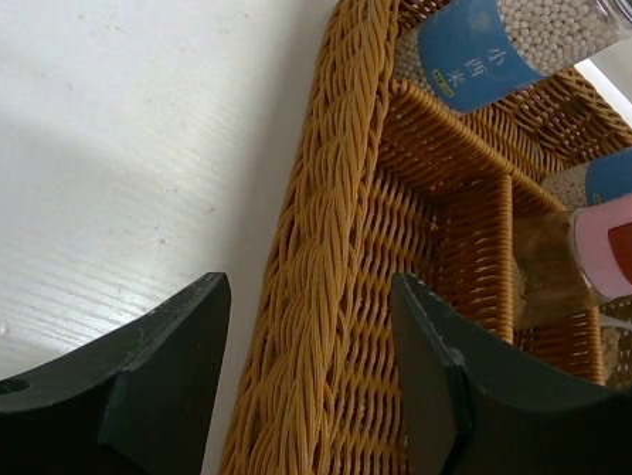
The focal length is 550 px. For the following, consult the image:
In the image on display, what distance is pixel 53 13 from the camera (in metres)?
0.23

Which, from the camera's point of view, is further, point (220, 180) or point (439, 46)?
point (439, 46)

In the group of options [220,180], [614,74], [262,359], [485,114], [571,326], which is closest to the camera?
[262,359]

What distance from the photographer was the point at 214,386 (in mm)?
138

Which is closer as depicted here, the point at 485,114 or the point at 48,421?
the point at 48,421

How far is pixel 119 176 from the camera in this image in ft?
0.74

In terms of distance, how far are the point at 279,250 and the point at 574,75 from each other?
0.886 feet

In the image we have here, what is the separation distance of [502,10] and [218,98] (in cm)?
14.1

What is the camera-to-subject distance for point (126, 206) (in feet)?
0.74

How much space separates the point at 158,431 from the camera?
94 mm

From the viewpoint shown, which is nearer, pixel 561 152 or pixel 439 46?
pixel 439 46

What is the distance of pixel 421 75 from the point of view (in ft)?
0.97

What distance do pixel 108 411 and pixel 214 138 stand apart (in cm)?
19.9

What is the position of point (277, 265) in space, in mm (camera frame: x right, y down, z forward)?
(-17, 12, 246)

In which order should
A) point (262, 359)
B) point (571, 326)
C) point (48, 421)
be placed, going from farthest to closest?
point (571, 326) > point (262, 359) > point (48, 421)

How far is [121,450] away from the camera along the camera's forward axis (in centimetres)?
7.8

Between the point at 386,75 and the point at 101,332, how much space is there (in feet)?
0.54

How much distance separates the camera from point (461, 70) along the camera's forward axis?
279mm

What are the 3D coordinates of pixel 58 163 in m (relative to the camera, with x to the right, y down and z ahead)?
(-0.099, -0.028, 0.212)

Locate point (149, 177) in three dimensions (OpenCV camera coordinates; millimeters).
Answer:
(-70, -25, 233)

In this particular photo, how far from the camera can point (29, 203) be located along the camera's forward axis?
202mm

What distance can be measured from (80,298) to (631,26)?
0.25m

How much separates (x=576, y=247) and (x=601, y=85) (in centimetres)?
40.2
